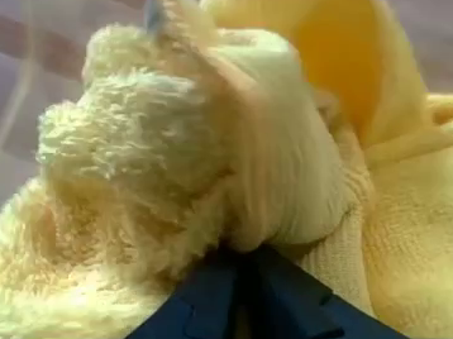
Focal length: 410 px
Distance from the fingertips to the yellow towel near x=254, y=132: 3.8 cm.
